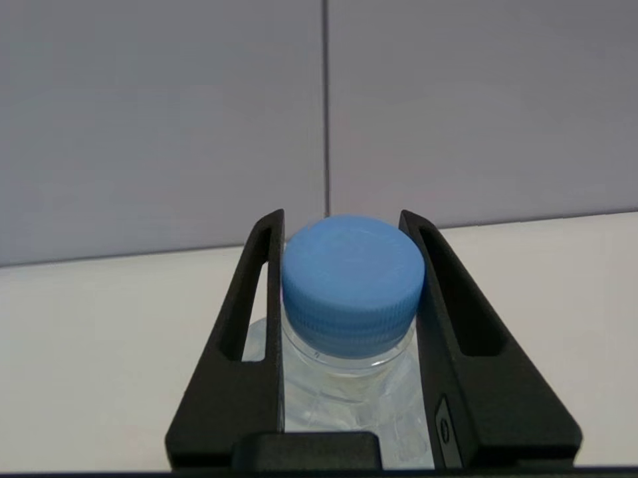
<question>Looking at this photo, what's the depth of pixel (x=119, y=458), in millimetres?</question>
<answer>328 millimetres</answer>
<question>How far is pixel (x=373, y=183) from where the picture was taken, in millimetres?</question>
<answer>476 millimetres</answer>
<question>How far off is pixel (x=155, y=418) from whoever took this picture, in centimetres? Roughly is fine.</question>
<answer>35 centimetres</answer>
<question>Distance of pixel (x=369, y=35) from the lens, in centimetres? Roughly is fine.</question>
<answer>37 centimetres</answer>
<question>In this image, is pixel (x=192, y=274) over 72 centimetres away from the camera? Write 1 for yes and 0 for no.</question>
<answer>0</answer>
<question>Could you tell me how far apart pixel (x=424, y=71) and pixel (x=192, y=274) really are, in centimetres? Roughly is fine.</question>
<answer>32 centimetres</answer>
